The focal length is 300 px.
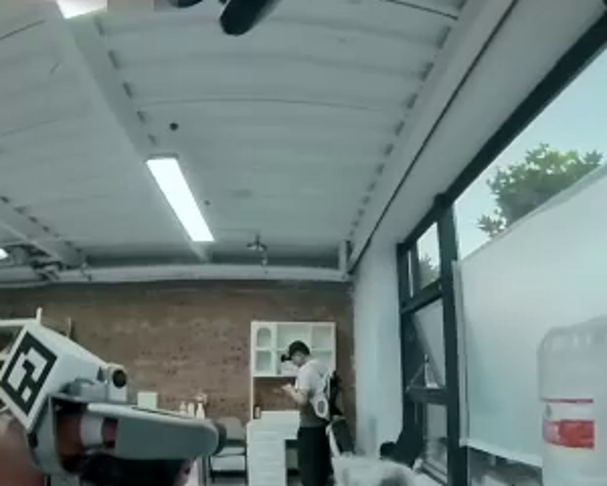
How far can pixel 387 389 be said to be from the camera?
2.583 meters

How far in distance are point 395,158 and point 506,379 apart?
5.648ft

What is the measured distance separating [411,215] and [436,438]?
78.16 inches

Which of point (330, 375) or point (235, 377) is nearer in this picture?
point (330, 375)

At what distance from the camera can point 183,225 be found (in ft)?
9.043

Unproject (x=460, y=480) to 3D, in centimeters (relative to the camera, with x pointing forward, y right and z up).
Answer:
(141.1, 102.0, -152.5)

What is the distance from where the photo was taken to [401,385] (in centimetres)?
259.7

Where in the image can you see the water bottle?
(591, 416)

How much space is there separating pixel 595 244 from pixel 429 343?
1670mm

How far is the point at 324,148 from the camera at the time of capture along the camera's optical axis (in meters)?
2.431

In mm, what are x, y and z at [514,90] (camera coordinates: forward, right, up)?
(1372, 1031, 868)

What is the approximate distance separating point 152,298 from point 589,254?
14.428ft

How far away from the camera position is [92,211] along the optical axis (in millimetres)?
3024

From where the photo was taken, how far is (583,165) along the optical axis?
1024 millimetres

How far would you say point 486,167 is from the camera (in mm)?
1814

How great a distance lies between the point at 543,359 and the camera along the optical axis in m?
0.518

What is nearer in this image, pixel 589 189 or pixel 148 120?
pixel 589 189

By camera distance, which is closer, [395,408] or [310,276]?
[395,408]
